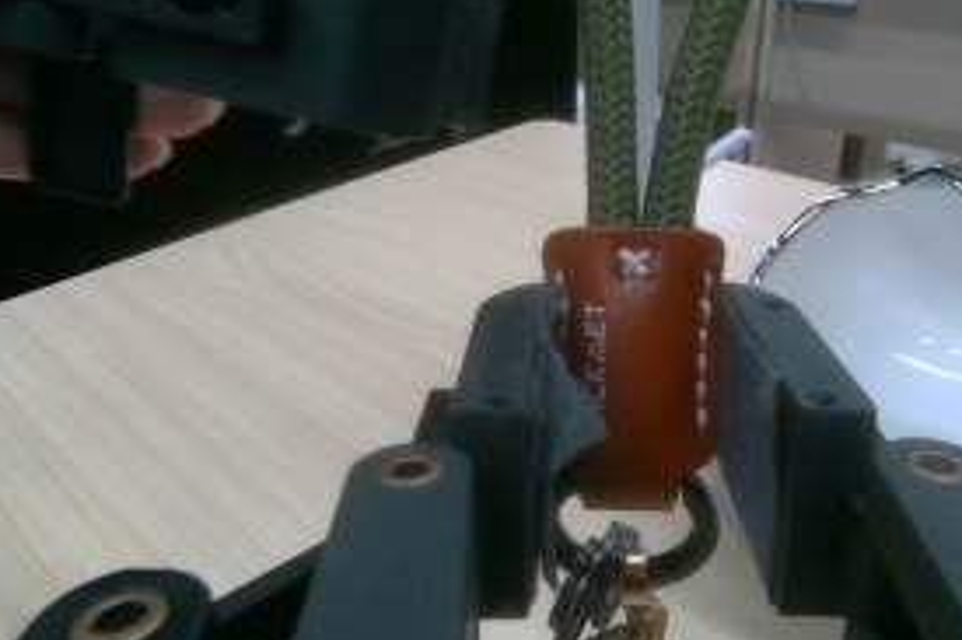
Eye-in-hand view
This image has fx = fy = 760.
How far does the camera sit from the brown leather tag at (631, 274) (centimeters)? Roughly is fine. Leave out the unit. 8
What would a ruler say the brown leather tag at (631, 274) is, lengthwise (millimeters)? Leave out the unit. 31
